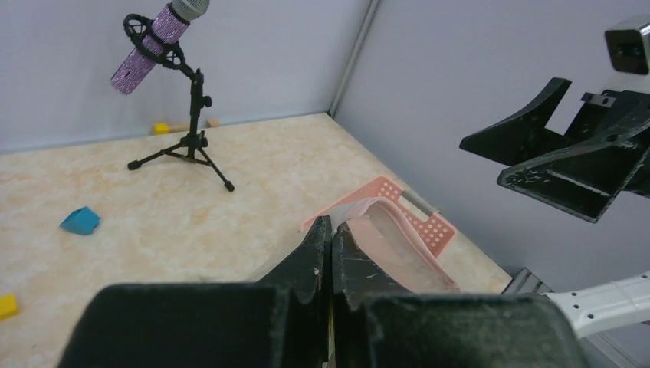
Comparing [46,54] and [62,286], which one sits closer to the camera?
[62,286]

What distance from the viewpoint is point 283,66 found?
0.878m

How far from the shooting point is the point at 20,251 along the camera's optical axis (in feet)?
1.502

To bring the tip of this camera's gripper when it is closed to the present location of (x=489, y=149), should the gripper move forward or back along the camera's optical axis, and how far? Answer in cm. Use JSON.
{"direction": "forward", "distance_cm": 20.4}

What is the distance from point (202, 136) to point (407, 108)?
21.72 inches

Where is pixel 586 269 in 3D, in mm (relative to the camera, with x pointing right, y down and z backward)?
(563, 188, -719)

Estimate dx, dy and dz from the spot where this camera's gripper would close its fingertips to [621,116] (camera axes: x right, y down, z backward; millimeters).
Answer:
(232, -73, -112)

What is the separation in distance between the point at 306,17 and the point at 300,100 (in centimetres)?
24.5

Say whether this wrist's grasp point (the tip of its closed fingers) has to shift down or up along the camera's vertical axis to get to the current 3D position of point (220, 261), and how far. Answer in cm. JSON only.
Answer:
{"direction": "down", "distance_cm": 11.0}

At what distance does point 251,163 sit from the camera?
2.515ft

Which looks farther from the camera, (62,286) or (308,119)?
(308,119)

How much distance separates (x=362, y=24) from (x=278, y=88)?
306 millimetres

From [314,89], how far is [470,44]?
44.6cm

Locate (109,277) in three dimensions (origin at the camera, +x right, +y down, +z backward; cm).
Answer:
(-31.7, 13.5, -47.0)

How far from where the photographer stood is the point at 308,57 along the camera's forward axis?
2.982 feet

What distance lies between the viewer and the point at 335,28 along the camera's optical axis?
904 millimetres

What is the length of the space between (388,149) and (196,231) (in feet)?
2.049

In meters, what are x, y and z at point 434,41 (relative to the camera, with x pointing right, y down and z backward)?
(0.264, -0.358, -0.830)

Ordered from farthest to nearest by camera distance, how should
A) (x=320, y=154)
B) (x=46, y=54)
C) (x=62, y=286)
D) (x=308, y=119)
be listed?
(x=308, y=119), (x=320, y=154), (x=46, y=54), (x=62, y=286)

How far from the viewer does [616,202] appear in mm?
654

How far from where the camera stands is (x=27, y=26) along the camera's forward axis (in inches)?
19.79

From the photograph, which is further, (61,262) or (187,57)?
(187,57)

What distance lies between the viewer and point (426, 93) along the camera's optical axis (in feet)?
2.891

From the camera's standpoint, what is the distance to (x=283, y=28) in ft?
2.618

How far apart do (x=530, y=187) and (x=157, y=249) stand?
521 mm

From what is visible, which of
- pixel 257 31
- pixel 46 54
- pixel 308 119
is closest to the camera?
pixel 46 54

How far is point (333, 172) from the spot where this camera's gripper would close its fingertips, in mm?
702
